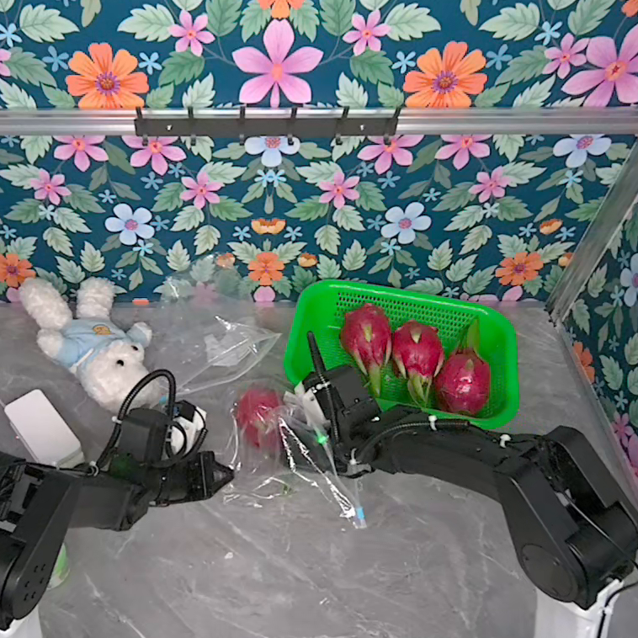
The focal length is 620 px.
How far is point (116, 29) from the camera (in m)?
0.851
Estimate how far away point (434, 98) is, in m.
0.938
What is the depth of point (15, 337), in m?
1.183
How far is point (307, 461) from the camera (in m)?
0.853
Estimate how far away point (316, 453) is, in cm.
84.6
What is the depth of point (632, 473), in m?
1.042
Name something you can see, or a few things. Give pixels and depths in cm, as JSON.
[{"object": "pink dragon fruit in right bag", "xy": [418, 348], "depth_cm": 103.9}, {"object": "white plush bear toy", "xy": [85, 336], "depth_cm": 105.4}, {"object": "black hook rail", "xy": [190, 125], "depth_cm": 92.7}]
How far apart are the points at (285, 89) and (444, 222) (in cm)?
39.2
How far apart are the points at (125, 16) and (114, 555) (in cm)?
75.9
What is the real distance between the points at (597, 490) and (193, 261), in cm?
81.4
